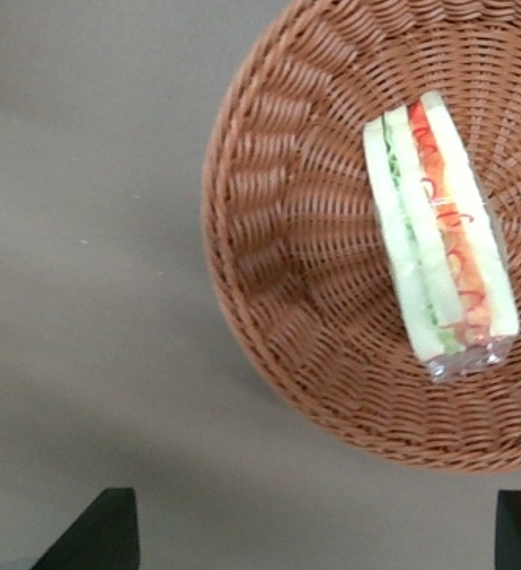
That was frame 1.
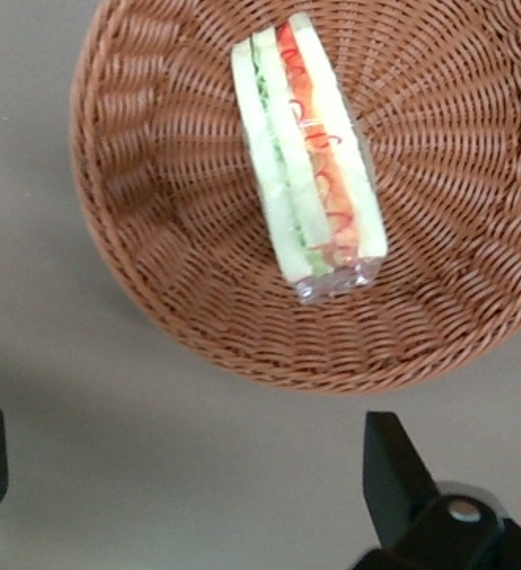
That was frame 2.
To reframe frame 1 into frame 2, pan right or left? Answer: Right.
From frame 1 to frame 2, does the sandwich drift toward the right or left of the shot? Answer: Left.
